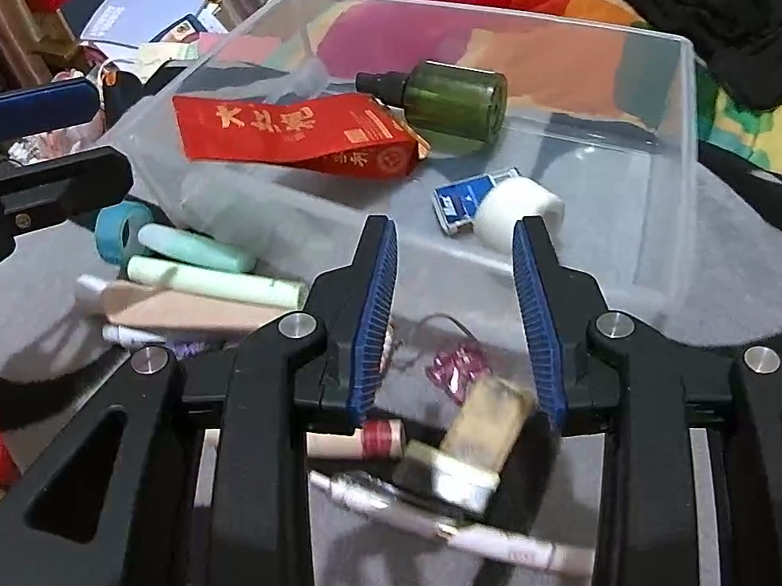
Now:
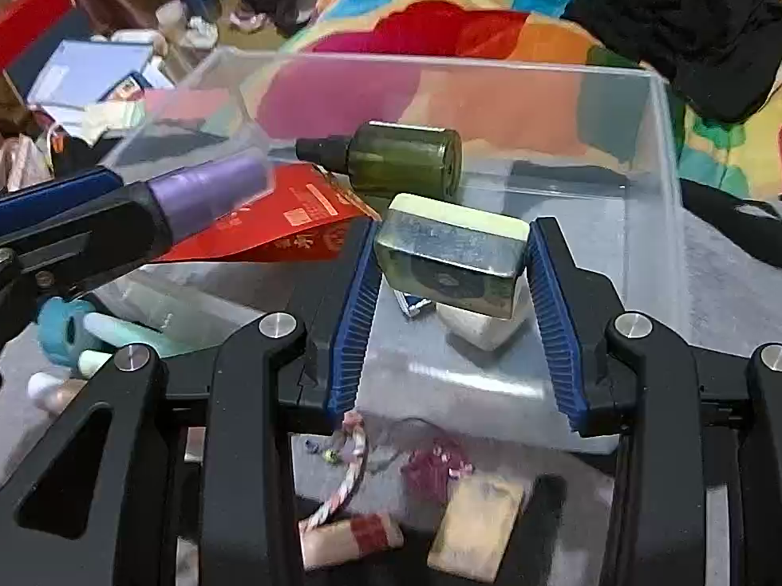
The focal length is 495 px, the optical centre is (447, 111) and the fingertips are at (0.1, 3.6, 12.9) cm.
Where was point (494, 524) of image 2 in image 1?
[504, 422]
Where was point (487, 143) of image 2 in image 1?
[529, 98]
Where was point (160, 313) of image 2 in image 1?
[216, 219]
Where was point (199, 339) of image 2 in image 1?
[252, 242]
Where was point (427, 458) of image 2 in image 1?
[450, 358]
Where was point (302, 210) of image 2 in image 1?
[360, 130]
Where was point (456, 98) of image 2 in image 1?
[505, 51]
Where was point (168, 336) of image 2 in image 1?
[220, 242]
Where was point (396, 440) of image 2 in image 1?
[423, 341]
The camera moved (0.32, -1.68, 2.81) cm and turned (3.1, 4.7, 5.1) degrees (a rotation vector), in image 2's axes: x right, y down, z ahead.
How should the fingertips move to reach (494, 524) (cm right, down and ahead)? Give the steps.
Match in image 1: (504, 422)
Lens distortion: too large to triangulate
Depth by eye ≈ 12.4 cm
Right of the camera ≈ 1.6 cm
Down from the camera ≈ 14.1 cm
Offset = (right, down, depth) − fingertips = (1.6, 14.1, 12.4) − (0.1, 3.6, 12.9) = (1.5, 10.5, -0.5) cm
Would closing now pinch that exact spot? no
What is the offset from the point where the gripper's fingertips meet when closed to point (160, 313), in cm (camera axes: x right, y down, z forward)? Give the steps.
Match in image 1: (216, 219)
Lens distortion: too large to triangulate
Depth by eye ≈ 16.7 cm
Right of the camera ≈ -11.9 cm
Down from the camera ≈ 8.4 cm
Offset = (right, down, depth) − fingertips = (-11.9, 8.4, 16.7) − (0.1, 3.6, 12.9) = (-12.0, 4.8, 3.8) cm
Would closing now pinch that exact spot? no
